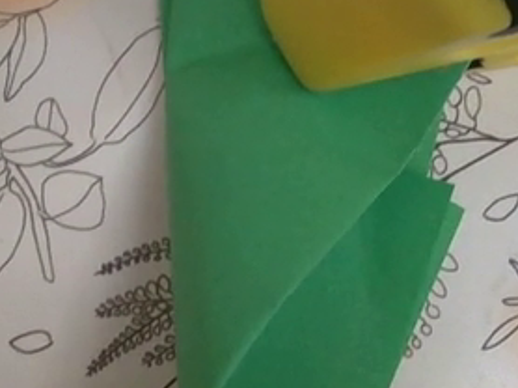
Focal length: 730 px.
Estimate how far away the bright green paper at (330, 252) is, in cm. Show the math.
Actual size: about 4.0 cm
Endpoints: (171, 261), (445, 247)
Size in the image = sqrt((445 - 171)^2 + (261 - 247)^2) = 274 px
Depth = focal length * actual size / size in the image = 730 * 4.0 / 274 = 10.7 cm
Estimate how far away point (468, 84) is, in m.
0.110
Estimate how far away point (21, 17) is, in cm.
10.7
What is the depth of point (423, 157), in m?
0.107
